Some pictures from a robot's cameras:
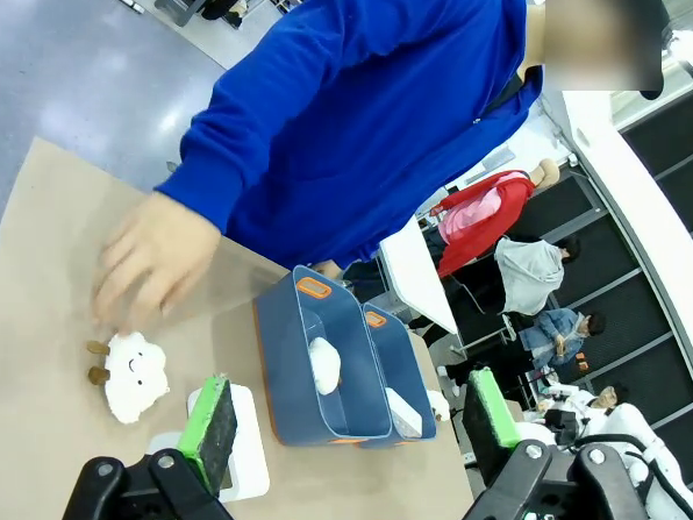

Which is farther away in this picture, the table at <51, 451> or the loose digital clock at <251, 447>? loose digital clock
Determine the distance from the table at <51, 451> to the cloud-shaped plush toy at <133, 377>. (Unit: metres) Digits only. 0.12
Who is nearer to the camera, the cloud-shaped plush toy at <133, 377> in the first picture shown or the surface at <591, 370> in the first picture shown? cloud-shaped plush toy at <133, 377> in the first picture shown
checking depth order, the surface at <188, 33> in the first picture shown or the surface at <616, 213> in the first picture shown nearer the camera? surface at <188, 33> in the first picture shown
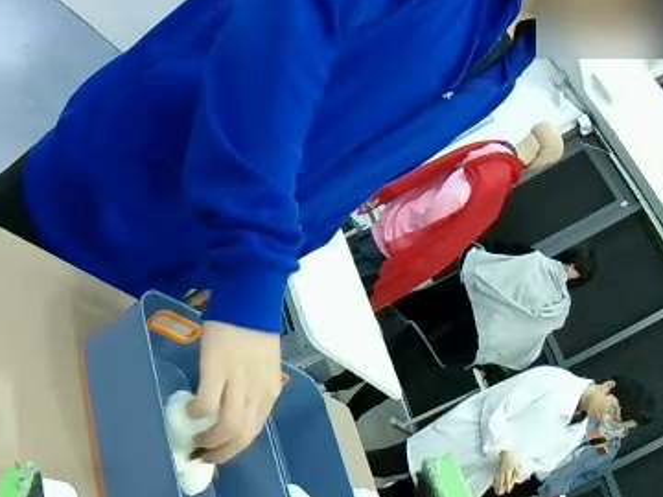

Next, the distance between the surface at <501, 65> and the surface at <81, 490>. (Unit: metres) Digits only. 0.65
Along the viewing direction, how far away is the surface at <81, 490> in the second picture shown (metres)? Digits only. 0.54
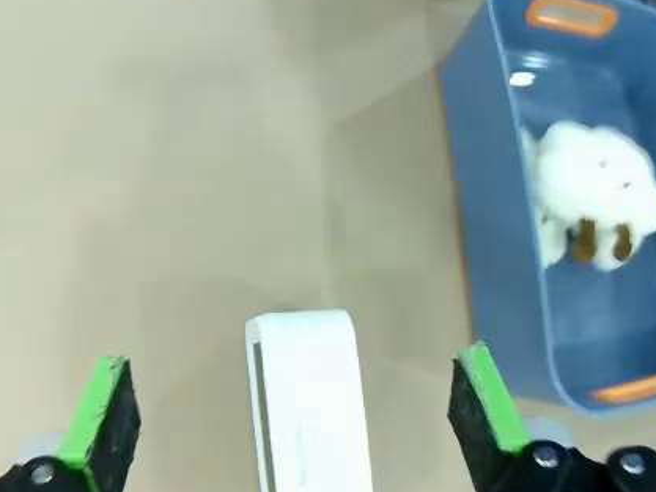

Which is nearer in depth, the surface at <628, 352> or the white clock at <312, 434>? white clock at <312, 434>
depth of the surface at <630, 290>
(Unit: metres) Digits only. 0.41
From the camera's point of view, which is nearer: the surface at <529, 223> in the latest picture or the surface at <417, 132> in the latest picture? surface at <529, 223> in the latest picture
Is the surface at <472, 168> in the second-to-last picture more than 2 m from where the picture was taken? yes
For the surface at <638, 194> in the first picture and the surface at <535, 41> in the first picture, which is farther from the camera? surface at <638, 194> in the first picture
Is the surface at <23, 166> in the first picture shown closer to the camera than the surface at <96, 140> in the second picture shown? yes
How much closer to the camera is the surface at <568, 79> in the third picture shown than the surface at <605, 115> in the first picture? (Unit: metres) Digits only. 4.11
